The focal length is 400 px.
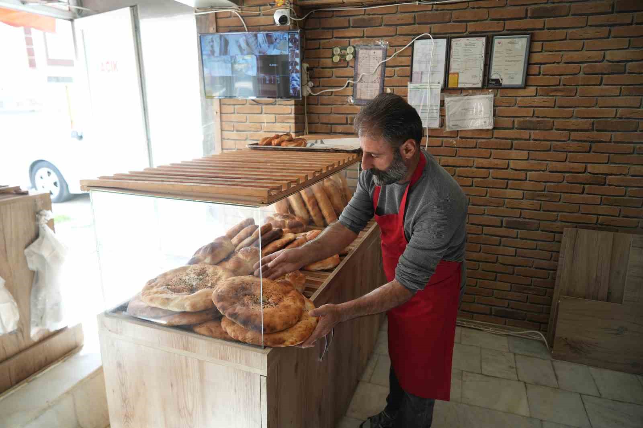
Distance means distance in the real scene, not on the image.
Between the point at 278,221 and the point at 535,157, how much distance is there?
2238 millimetres

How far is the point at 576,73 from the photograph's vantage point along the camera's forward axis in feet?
9.55

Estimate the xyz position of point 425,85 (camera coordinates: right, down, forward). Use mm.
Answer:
(836, -1034, 3221)

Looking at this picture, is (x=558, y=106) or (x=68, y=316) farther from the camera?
(x=558, y=106)

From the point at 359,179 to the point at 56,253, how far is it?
1.68 m

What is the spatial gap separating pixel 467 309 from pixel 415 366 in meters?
1.92

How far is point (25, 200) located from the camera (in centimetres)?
208

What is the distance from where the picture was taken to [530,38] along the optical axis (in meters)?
2.94

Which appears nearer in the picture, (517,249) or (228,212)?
(228,212)

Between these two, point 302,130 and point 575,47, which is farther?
point 302,130

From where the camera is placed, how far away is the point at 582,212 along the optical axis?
310 cm

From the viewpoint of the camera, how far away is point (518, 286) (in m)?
3.34

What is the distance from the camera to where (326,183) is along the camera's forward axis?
2.28 m

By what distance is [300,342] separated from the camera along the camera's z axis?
49.6 inches

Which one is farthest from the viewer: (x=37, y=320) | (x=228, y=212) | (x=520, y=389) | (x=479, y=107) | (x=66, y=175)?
(x=66, y=175)

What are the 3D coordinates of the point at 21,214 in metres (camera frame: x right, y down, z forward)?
(-1.54, 0.00, 2.05)

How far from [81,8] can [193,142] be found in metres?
1.49

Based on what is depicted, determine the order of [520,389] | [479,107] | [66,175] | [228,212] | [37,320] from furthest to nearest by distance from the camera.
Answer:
1. [66,175]
2. [479,107]
3. [520,389]
4. [37,320]
5. [228,212]

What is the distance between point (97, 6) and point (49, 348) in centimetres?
333

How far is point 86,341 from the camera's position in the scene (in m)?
2.47

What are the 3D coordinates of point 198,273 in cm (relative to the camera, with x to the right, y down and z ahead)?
(-42, 20, 136)

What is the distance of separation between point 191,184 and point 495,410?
2.31 meters

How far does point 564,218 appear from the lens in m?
3.14
